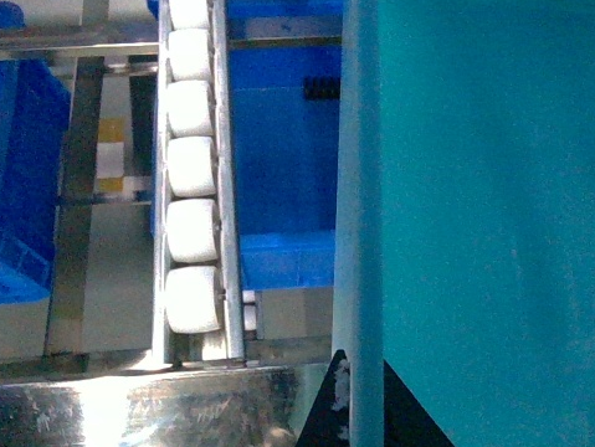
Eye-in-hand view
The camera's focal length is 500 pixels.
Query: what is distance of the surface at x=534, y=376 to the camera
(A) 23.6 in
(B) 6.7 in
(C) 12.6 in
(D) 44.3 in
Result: B
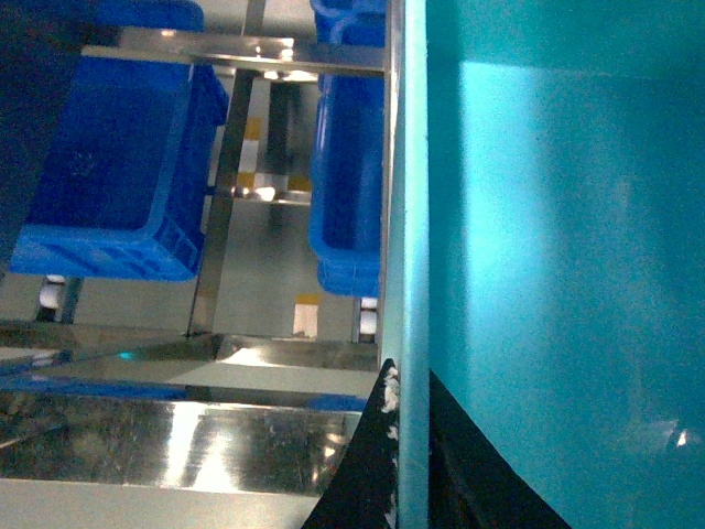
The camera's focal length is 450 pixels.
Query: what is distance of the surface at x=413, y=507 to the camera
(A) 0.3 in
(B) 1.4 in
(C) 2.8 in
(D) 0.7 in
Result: C
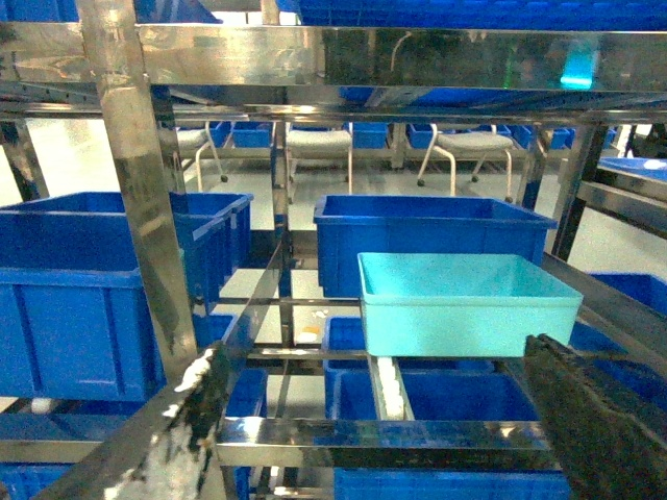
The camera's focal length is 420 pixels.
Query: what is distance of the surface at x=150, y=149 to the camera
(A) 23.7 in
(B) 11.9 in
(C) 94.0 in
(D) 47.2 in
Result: B
